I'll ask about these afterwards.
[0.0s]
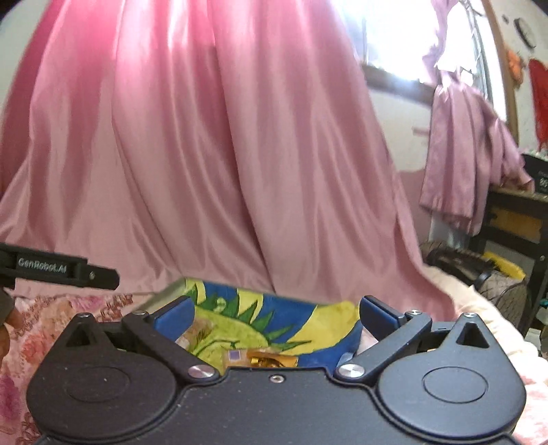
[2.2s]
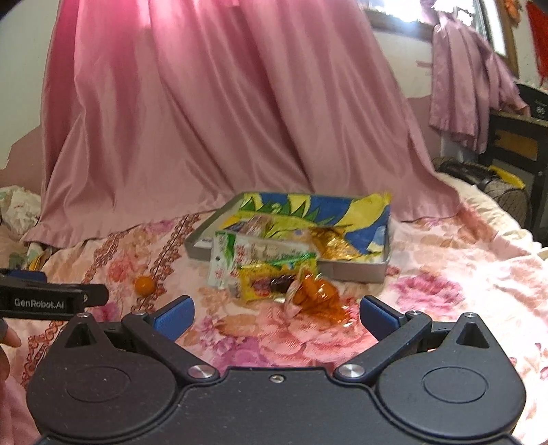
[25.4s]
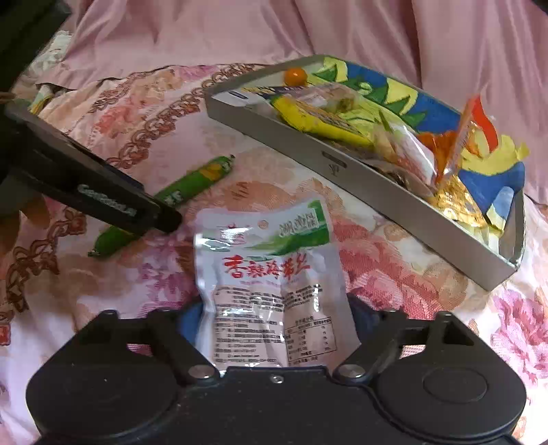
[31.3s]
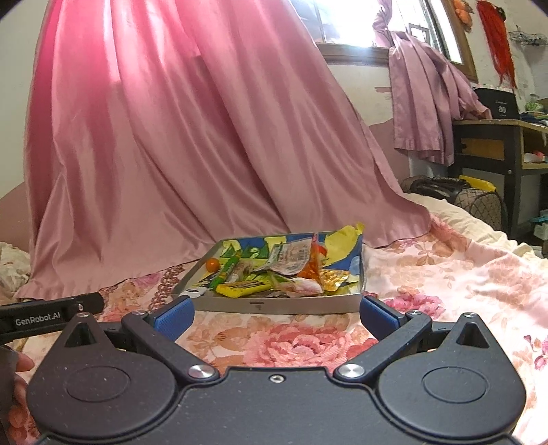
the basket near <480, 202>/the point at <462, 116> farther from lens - The point at <462, 116>
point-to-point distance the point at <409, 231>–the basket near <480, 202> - 23.7 cm
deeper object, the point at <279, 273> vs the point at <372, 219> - The point at <372, 219>
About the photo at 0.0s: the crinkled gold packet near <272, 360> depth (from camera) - 30.0 cm
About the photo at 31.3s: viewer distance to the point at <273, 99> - 62.1 cm
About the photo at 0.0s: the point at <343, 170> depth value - 53.1 cm
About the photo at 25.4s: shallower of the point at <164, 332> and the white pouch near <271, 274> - The point at <164, 332>
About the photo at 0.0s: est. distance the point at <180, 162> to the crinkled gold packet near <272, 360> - 45.3 cm
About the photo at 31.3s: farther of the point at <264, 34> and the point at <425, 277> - The point at <264, 34>
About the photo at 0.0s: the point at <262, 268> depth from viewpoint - 58.1 cm
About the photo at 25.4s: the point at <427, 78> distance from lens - 33.5 cm
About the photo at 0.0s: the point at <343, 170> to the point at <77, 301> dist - 62.7 cm
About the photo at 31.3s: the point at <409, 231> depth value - 53.6 cm
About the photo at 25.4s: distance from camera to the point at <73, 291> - 14.1 cm
